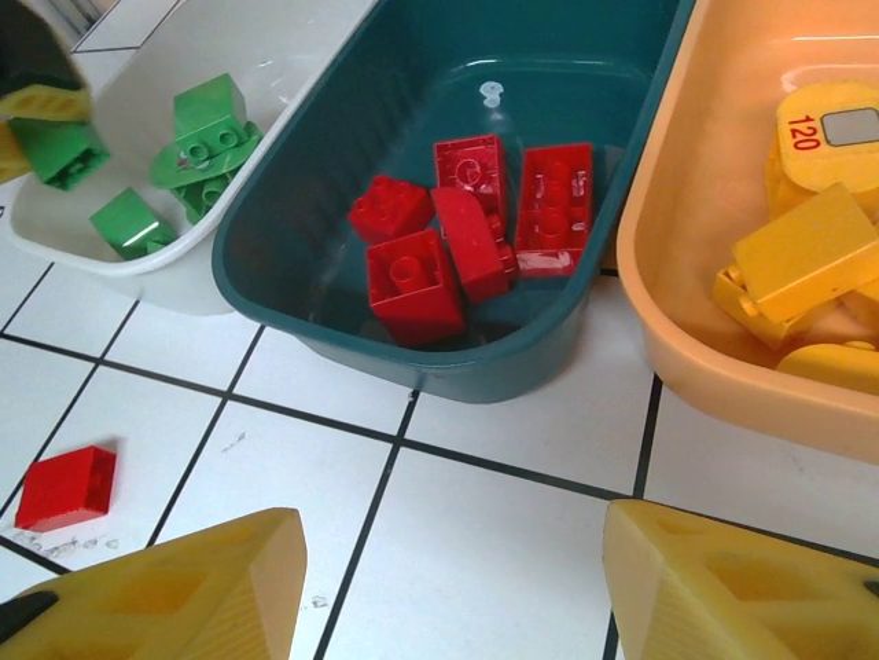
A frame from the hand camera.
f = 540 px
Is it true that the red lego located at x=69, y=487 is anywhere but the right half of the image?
yes
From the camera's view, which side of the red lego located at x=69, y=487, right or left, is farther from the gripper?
left
